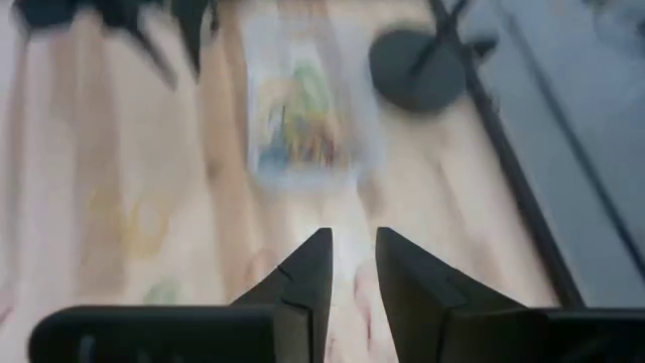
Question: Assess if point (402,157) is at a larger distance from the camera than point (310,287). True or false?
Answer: True

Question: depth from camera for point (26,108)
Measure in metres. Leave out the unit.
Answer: 0.356

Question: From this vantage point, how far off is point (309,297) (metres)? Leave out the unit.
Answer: 0.062

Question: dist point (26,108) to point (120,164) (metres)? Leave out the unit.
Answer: 0.120

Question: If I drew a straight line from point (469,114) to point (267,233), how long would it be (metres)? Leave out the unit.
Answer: 0.350

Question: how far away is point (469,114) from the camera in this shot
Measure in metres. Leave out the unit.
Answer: 0.496

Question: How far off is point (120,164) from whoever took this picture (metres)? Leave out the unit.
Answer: 0.358

